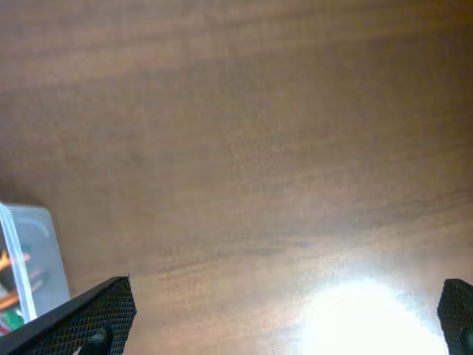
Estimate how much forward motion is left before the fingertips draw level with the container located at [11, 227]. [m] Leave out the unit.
0.177

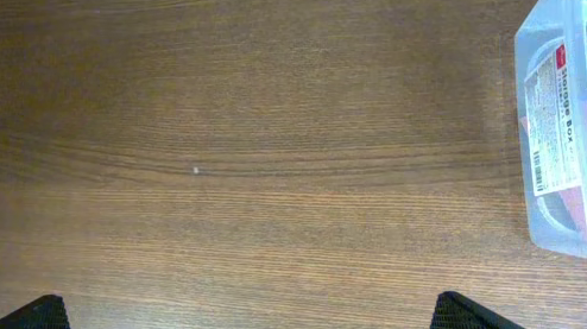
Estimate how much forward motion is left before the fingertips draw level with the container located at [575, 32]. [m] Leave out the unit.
0.136

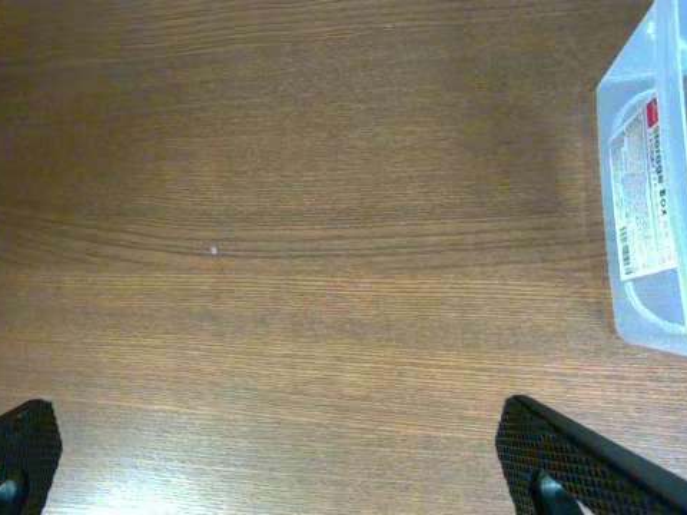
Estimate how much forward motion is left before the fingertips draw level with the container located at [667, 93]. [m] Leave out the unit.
0.133

